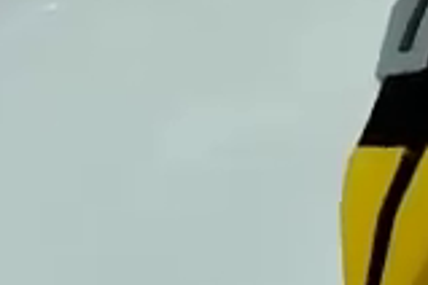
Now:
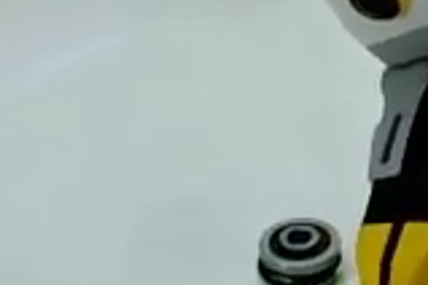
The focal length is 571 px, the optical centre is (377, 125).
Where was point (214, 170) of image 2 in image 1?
[141, 217]
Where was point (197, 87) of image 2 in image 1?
[102, 79]
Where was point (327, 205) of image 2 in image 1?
hidden
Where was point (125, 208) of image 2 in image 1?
out of view
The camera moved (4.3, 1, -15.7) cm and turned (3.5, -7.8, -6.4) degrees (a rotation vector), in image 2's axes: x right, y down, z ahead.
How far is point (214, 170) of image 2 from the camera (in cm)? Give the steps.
In image 1: (141, 217)
Lens distortion: too large to triangulate
Estimated depth ~ 38.0 cm
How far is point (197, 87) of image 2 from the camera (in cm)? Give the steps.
In image 1: (102, 79)
Lens distortion: too large to triangulate
Estimated depth ~ 51.4 cm
